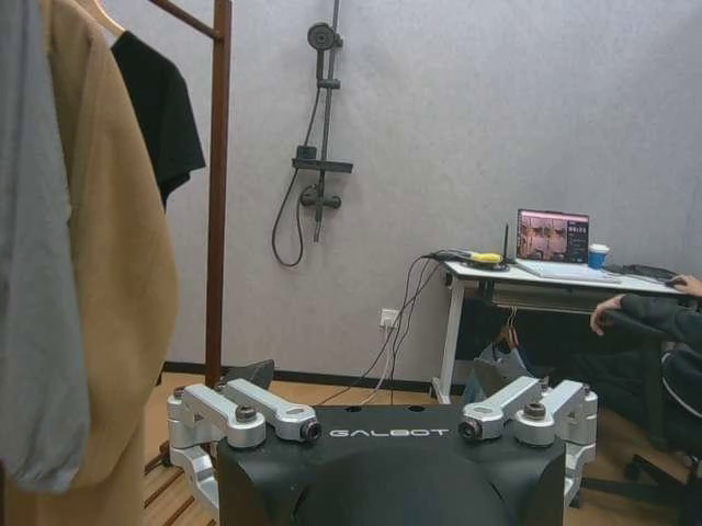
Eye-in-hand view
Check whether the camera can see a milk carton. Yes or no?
no
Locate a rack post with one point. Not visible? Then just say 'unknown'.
x=221, y=186
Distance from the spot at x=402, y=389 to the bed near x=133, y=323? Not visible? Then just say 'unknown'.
unknown
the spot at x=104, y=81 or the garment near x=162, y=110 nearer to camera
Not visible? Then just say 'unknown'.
the spot at x=104, y=81
